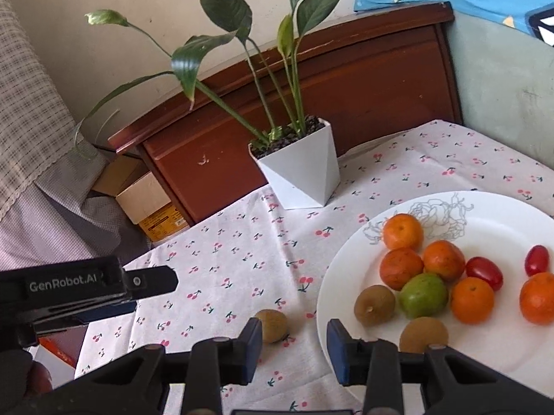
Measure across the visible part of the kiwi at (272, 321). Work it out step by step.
True size: about 2.6 cm
Opposite edges: (269, 309), (279, 341)
Size in the image = sqrt((279 - 269)^2 + (341 - 309)^2) = 34 px
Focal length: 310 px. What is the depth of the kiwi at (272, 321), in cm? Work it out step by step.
Distance from the camera = focal length * true size / size in the image = 310 * 2.6 / 34 = 23.7 cm
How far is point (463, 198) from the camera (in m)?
0.243
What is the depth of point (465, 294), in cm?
16.5
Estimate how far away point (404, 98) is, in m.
0.378
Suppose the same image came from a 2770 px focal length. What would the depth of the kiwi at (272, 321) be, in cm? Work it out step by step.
Distance from the camera = focal length * true size / size in the image = 2770 * 2.6 / 34 = 211.8 cm
